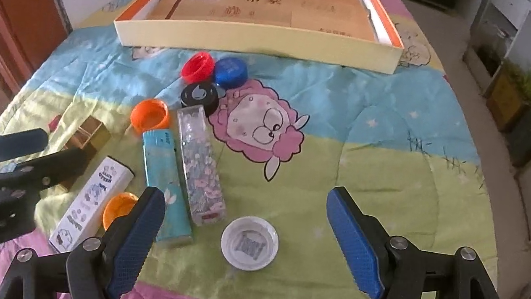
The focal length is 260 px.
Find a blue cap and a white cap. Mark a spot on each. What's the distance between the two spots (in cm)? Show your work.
Blue cap: pixel (230, 75), depth ≈ 21.1 cm
White cap: pixel (248, 240), depth ≈ 13.7 cm
Gap in the image plane ≈ 10.7 cm
Depth gap = 21.1 − 13.7 = 7.4 cm
Distance = √(gap in the image plane² + depth gap²) = √(10.7² + 7.4²) = 13.0 cm
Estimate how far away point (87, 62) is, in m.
0.247
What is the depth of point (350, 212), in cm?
9.1
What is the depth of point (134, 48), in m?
0.260
